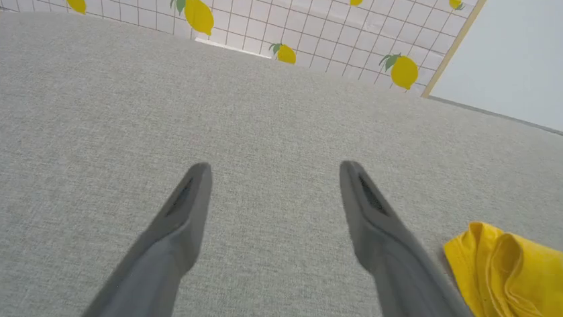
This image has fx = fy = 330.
which is deeper the point at column 319, row 240 or the point at column 325, row 45
point at column 325, row 45
How far into the scene is the garment at pixel column 546, row 315, counting from the camera (cm)? Number only.
18.6
Which object, the point at column 411, row 170 or the point at column 20, row 179, has more distance to the camera?
point at column 411, row 170
From this vantage point, how far off is the point at column 78, row 66 (cm)? Number only.
28.9
I'd like the distance from the camera to the point at column 70, row 96. In cm, please. Number only.
25.5
